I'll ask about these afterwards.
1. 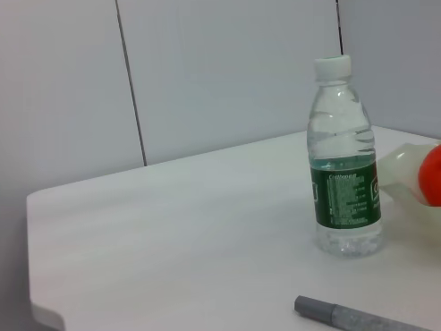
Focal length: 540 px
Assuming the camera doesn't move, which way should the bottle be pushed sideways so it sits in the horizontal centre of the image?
left
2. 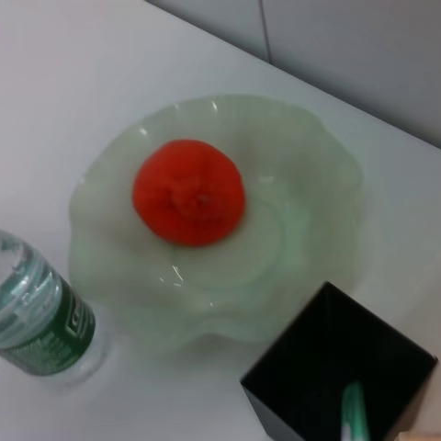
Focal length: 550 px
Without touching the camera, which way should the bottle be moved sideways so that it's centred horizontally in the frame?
right
